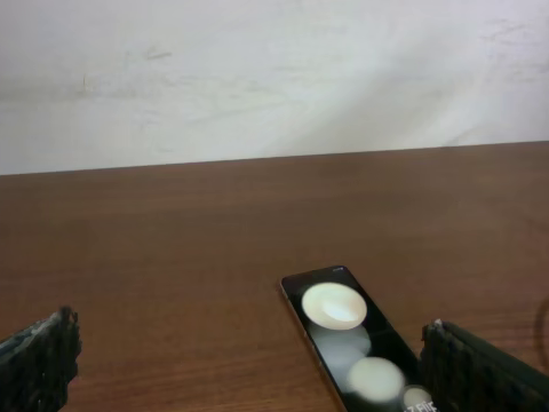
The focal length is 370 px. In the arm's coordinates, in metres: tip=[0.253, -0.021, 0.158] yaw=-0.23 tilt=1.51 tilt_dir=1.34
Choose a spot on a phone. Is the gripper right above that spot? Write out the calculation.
Phone: pixel (367, 361)
Spot straight below the gripper: below the image
Gap right in the image ≈ 0.080 m
Gap up in the image ≈ 0.120 m
Image right, in the arm's axes = (cos(yaw), sin(yaw)) = (cos(-0.23), sin(-0.23)) = (0.974, -0.228)
Image up, in the arm's axes = (-sin(yaw), cos(yaw)) = (0.228, 0.974)
Move = gap right × image right + gap up × image up = 0.080 × (0.974, -0.228) + 0.120 × (0.228, 0.974) = (0.105, 0.099) m
Target = tip + move = (0.253, -0.021) + (0.105, 0.099) = (0.358, 0.078) m
Length of the move = √(0.105² + 0.099²) = 0.144 m
Lined up (within 0.02 m)? 0.144 ≥ 0.02, so no
